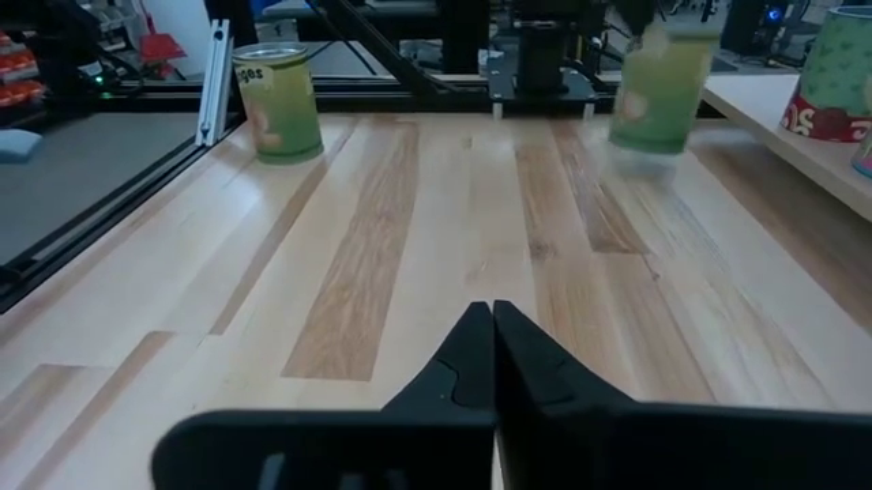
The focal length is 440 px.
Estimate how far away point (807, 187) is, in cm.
37.6
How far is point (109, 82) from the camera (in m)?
0.592
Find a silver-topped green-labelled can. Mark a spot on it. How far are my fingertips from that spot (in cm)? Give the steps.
Where the fingertips would meet: at (483, 323), depth ≈ 10.9 cm
Silver-topped green-labelled can: at (274, 76), depth ≈ 38.8 cm
Forward = object depth − fingertip depth = 38.8 − 10.9 = 27.9 cm
Right of the fingertips ≈ -15.7 cm
Down from the fingertips ≈ -17.0 cm
Distance = √(forward² + right² + down²) = √(27.9² + (-15.7)² + (-17.0)²) = 36.2 cm
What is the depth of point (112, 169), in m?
0.441
